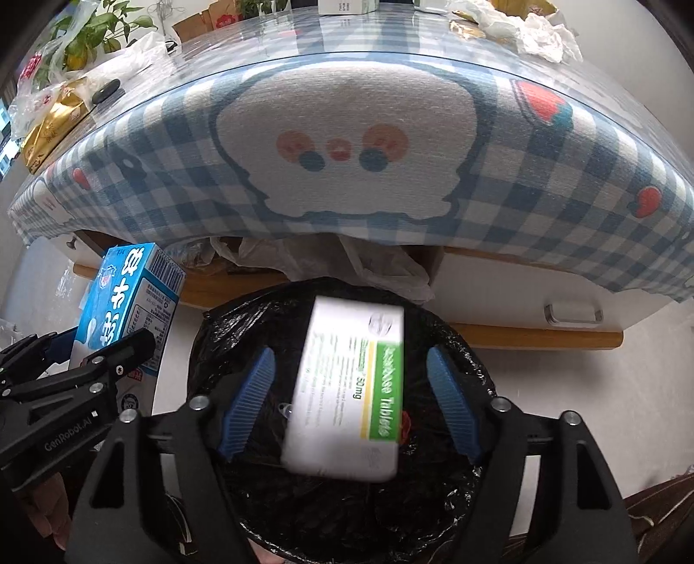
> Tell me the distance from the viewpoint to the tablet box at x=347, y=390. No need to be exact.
About 4 inches
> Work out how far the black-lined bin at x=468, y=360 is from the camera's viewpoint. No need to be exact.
About 8 inches
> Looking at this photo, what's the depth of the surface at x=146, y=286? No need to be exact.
About 5 inches
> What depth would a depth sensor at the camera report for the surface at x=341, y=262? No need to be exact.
About 11 inches
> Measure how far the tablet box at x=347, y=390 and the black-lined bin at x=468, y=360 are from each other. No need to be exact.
About 6 inches
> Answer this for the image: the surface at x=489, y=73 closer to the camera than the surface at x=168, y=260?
Yep
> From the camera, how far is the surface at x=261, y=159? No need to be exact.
About 4 inches
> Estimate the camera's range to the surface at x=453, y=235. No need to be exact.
About 5 inches
